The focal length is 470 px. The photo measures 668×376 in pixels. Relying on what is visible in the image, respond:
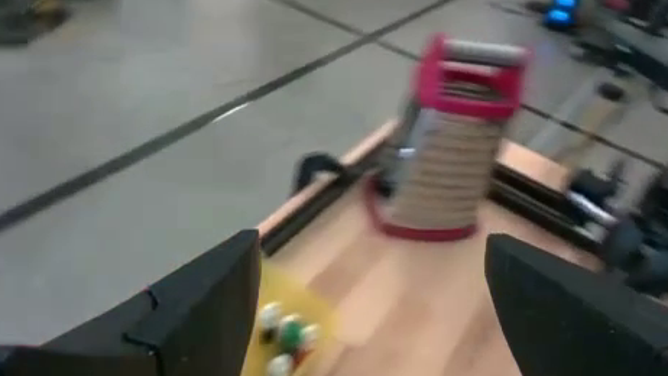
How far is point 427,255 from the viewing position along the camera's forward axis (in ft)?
1.888

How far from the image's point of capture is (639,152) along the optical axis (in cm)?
245.2

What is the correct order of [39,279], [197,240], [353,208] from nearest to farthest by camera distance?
[353,208]
[39,279]
[197,240]

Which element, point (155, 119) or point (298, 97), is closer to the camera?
point (155, 119)

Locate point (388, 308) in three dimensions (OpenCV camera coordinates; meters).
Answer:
(0.058, 0.129, 0.508)

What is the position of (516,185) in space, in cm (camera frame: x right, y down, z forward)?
(26.9, -0.4, 68.9)

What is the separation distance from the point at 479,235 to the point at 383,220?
132 millimetres

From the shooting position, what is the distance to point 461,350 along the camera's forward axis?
483 mm

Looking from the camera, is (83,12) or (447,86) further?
(83,12)

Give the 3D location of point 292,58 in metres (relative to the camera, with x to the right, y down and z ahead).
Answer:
(-0.243, -0.758, 2.714)

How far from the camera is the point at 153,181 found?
1.782 metres

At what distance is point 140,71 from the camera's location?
7.718 ft

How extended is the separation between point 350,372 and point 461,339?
0.419 feet

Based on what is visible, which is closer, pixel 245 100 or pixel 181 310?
pixel 181 310

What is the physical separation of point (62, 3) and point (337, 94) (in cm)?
179.7

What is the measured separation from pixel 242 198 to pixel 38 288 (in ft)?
2.338

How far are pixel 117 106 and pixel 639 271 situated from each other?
84.66 inches

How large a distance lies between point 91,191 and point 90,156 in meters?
0.211

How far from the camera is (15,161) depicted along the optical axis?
1.750 m

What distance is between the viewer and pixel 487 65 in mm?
537

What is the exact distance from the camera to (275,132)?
214.5 cm

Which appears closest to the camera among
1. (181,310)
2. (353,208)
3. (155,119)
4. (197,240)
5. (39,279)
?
(181,310)

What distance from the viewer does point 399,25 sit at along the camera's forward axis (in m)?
3.363
